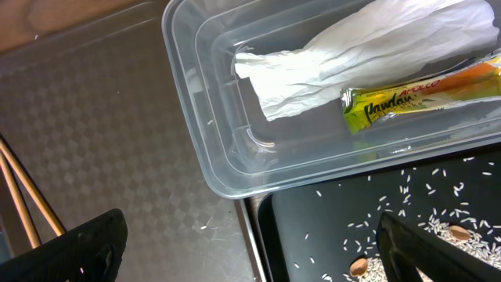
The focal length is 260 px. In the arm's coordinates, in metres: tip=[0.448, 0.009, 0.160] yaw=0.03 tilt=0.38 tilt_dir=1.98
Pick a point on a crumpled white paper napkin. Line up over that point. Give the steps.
Crumpled white paper napkin: pixel (353, 47)
Spot straight below the gripper: (263, 188)
Offset right in the picture ≈ 0.069 m
Offset up in the picture ≈ 0.105 m
Picture right, in the arm's axes = (cos(yaw), sin(yaw)) = (cos(0.03), sin(0.03)) = (1.000, 0.030)
Picture up, in the arm's axes = (-sin(yaw), cos(yaw)) = (-0.030, 1.000)
Move = offset right × picture right + offset up × picture up = 0.069 × (1.000, 0.030) + 0.105 × (-0.030, 1.000) = (0.066, 0.107) m
New position = tip + move = (0.448, 0.009) + (0.066, 0.107) = (0.514, 0.116) m
Distance to move = √(0.066² + 0.107²) = 0.126 m
Lined up before moving (within 0.02 m)? 0.126 ≥ 0.02, so no
